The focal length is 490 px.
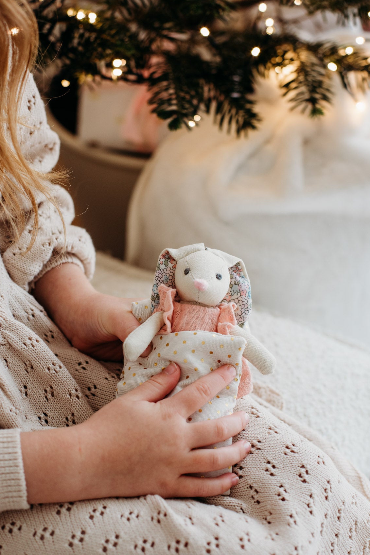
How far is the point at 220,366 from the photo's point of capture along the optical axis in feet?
1.53

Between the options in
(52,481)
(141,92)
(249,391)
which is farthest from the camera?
(141,92)

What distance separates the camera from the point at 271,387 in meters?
0.63

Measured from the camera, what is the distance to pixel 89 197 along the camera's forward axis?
1415 mm

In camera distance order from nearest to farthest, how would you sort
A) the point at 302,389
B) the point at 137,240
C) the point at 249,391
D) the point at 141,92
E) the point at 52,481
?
the point at 52,481, the point at 249,391, the point at 302,389, the point at 137,240, the point at 141,92

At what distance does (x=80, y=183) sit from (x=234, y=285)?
100cm

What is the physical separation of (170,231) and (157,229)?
0.12ft

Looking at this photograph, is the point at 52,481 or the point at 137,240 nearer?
the point at 52,481

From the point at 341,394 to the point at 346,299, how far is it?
33 centimetres

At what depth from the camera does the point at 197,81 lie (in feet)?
2.59

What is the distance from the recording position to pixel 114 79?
2.72 ft

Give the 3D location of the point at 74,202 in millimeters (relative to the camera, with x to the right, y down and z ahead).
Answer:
(-318, -217, 1419)

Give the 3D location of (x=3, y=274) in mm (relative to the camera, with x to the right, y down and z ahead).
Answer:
(-187, -3, 508)

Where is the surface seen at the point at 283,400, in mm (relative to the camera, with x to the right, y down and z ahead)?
(123, 153, 622)

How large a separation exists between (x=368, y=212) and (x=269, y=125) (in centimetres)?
25

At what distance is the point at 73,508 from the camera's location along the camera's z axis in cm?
40

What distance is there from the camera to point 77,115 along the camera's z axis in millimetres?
1550

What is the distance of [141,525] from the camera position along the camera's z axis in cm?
39

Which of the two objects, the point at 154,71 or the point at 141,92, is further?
the point at 141,92

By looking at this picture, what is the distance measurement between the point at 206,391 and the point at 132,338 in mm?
82

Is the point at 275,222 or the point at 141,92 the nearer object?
the point at 275,222

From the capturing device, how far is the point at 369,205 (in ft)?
3.02

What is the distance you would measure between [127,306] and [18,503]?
22cm
